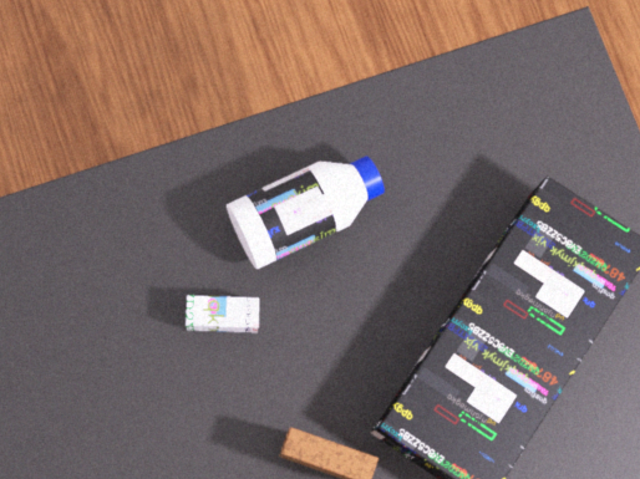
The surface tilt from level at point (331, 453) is 0°.
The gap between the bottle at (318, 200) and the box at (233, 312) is 2.2 cm.
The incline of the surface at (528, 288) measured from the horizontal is 0°.
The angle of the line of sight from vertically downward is 13°.
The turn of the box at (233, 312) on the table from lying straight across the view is 1°.
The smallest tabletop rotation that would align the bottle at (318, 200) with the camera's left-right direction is 26°.
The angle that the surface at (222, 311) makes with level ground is 0°.
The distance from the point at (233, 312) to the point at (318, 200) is 10.0 cm.
